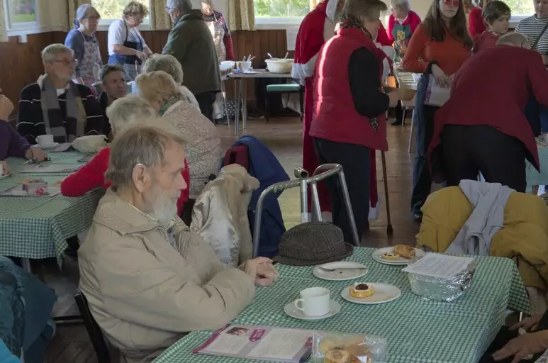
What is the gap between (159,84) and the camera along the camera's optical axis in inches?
167

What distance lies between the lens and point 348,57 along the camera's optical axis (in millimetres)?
4209

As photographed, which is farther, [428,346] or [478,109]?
[478,109]

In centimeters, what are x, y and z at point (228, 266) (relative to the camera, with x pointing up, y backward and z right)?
(-32, -302, -16)

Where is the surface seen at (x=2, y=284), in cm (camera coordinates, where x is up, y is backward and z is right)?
(-28, -232, -74)

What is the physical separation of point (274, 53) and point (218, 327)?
8.65 m

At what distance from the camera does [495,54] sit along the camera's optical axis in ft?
13.3

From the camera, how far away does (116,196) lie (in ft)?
7.50

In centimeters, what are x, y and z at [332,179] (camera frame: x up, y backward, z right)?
(1, -394, 29)

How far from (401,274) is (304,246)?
0.33 m

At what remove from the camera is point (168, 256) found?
2208 millimetres

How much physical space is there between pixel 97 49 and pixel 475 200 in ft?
20.3

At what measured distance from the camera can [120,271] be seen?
2117 millimetres

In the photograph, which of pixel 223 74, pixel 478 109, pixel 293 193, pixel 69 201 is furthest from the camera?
pixel 223 74

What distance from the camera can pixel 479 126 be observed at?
4.12 metres

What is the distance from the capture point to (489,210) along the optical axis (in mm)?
2997

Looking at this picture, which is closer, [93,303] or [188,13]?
[93,303]

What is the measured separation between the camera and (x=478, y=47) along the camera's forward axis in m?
4.52

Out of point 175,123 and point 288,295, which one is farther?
point 175,123

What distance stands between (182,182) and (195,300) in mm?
466

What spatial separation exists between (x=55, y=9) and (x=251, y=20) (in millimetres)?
2450

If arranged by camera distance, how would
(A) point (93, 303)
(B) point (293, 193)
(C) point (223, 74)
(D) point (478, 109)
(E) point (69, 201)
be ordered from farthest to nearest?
(C) point (223, 74) > (B) point (293, 193) > (D) point (478, 109) > (E) point (69, 201) > (A) point (93, 303)

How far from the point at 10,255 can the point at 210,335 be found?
1.58m
